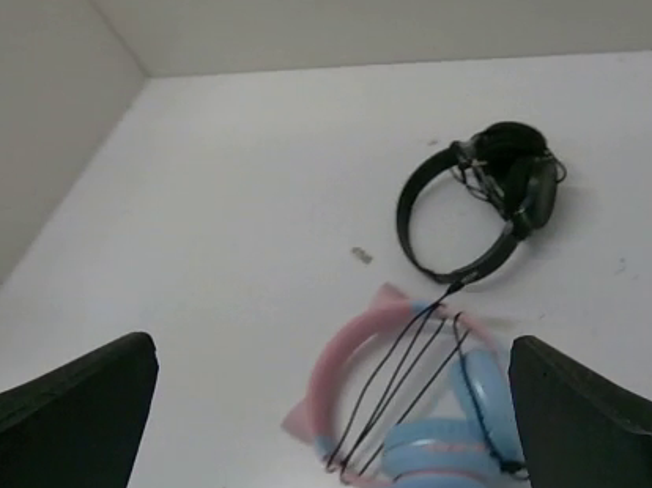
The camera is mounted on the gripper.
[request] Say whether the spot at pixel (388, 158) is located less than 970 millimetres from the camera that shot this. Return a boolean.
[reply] true
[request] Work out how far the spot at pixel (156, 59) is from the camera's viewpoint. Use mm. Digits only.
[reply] 1041
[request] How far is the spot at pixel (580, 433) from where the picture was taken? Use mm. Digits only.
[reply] 100
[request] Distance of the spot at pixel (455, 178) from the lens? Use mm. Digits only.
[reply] 673
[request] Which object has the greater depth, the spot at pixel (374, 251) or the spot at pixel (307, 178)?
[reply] spot at pixel (307, 178)
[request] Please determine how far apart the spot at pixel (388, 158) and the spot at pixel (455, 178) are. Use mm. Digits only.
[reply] 97
